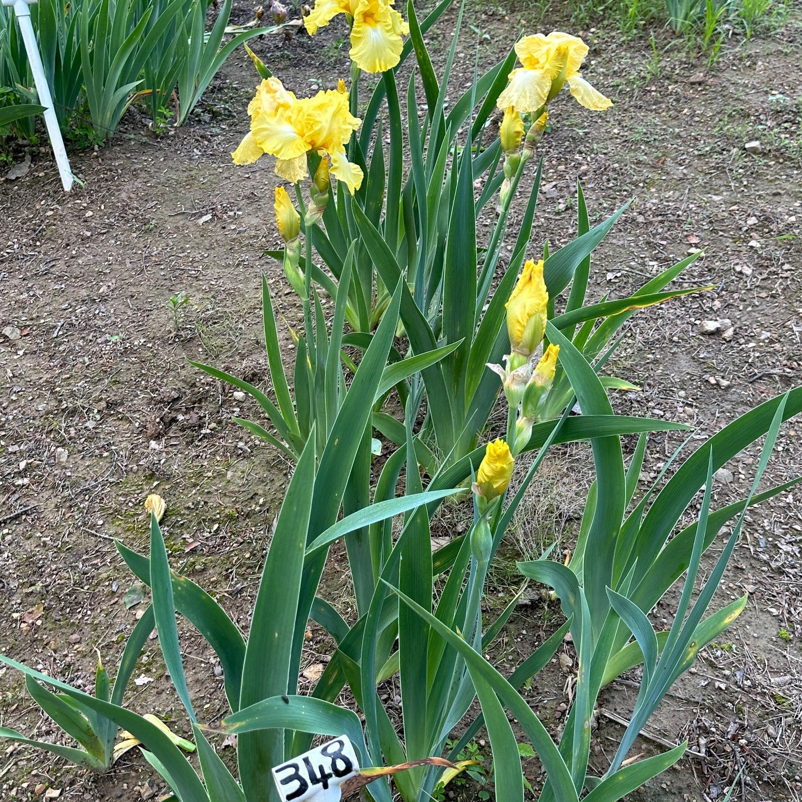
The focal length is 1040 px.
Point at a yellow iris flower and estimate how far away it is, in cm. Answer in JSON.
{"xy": [301, 132], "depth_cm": 103.0}
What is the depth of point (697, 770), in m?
1.170
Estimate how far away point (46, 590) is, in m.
1.366
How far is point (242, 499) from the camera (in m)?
1.479
